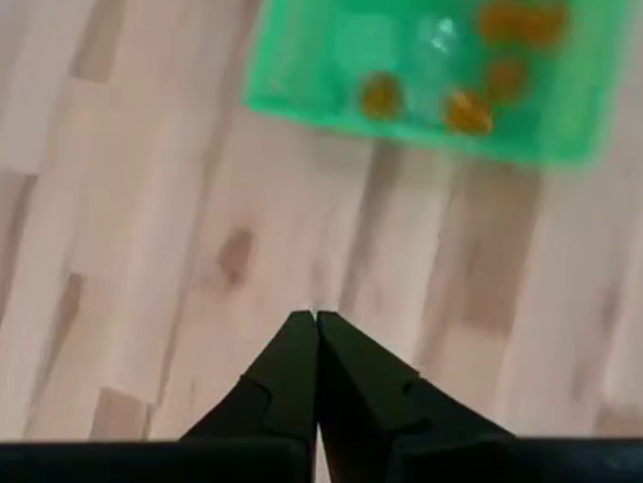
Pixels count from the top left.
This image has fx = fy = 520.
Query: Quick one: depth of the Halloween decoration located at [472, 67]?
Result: 279 millimetres
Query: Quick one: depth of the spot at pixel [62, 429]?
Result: 316 millimetres
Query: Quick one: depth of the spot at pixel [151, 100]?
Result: 322 millimetres
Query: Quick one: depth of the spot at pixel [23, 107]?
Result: 343 millimetres
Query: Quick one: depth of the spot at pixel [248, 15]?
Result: 312 millimetres
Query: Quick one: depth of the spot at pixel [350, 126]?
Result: 267 millimetres
